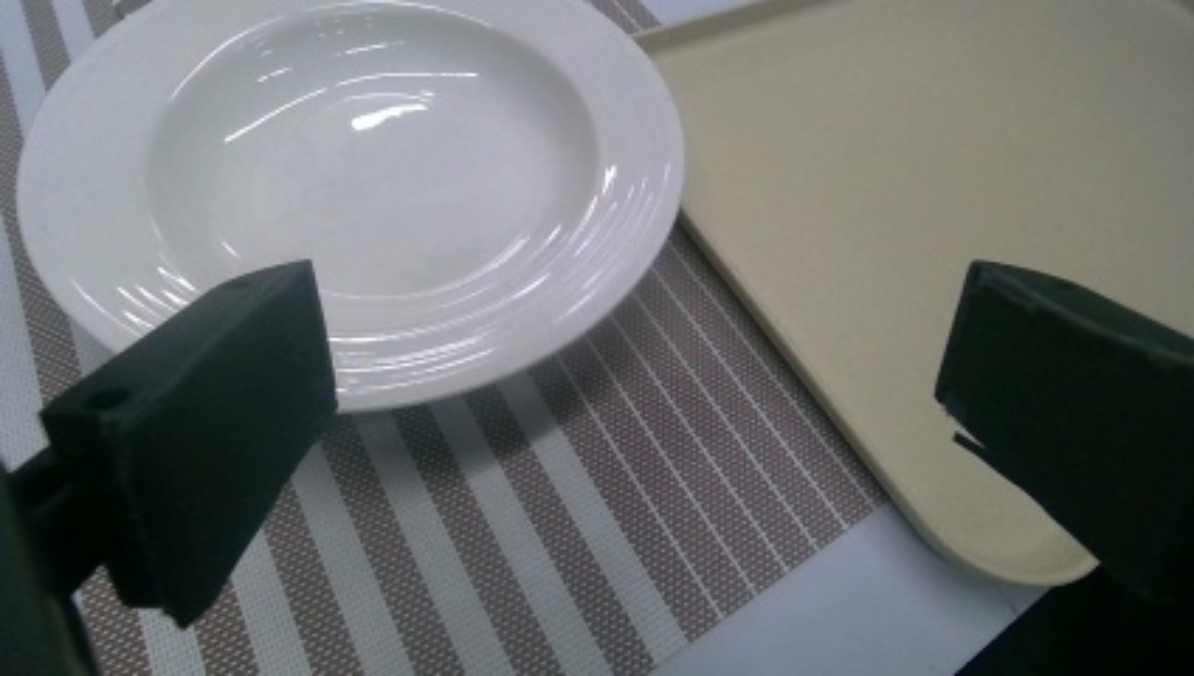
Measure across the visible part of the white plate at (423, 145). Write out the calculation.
Real span ≈ 20.0 cm
Edge pixels: (21, 205), (677, 205)
Apparent span = 677 − 21 = 656 px
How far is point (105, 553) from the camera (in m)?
0.057
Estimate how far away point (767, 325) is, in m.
0.217
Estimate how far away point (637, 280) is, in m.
0.191
